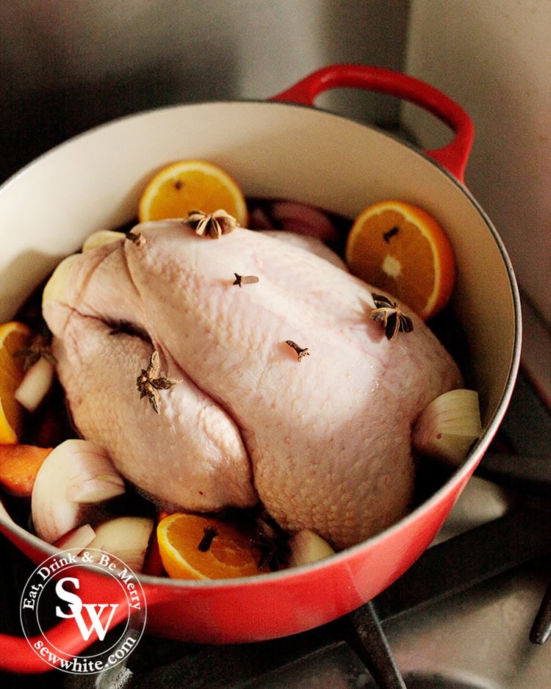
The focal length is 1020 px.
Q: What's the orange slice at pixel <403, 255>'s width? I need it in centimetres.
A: Something like 7.3 cm.
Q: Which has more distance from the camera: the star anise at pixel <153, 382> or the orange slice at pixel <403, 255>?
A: The orange slice is farther.
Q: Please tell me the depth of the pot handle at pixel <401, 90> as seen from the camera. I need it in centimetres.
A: Around 62.1 cm.
